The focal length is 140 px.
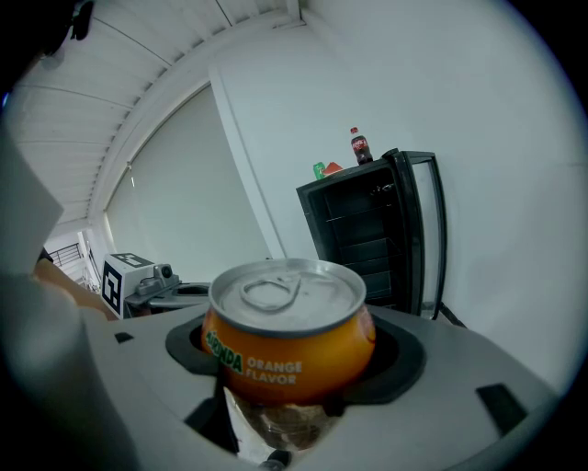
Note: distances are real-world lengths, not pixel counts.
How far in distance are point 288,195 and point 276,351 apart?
0.906 m

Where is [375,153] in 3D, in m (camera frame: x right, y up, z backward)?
(0.495, 0.498, -0.706)

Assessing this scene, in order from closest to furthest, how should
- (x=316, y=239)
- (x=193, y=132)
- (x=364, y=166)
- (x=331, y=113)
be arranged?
(x=364, y=166)
(x=316, y=239)
(x=331, y=113)
(x=193, y=132)

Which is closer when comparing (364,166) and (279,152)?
(364,166)

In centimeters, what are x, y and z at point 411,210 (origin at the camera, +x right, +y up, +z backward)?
(39.0, 8.2, -37.9)

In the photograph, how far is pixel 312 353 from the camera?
0.202 feet

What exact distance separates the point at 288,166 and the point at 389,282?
103.7 centimetres

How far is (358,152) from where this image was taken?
477 mm

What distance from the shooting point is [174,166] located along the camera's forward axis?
1.015 m

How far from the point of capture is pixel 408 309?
488 mm

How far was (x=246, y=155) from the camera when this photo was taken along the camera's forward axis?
881 mm

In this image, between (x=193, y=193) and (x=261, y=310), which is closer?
(x=261, y=310)

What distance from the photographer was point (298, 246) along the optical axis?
0.986 metres

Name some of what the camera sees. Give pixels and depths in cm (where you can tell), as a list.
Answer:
- bottle (357,145): 46.6 cm
- can (289,330)

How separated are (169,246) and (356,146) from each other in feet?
6.425

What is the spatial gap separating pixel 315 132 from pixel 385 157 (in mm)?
554

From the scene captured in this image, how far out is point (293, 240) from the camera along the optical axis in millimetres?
984

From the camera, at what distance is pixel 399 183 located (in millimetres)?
394
